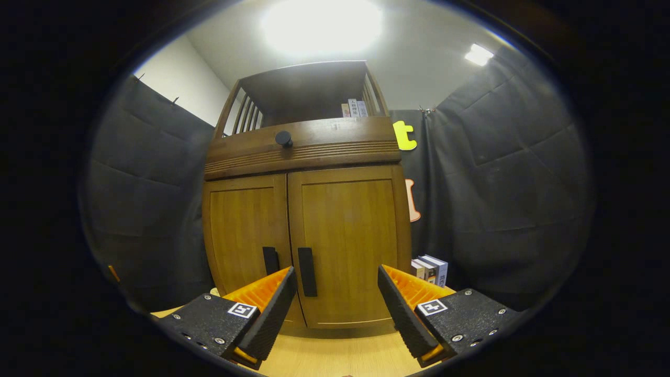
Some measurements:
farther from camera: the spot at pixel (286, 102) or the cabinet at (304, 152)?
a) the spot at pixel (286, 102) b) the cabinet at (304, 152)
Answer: a)
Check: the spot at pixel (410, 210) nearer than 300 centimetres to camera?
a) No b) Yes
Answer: b)
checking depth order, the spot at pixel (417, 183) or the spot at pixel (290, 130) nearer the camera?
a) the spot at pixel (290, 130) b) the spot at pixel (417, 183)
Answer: a)
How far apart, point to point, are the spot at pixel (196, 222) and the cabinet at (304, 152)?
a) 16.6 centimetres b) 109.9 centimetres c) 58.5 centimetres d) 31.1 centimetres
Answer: b)
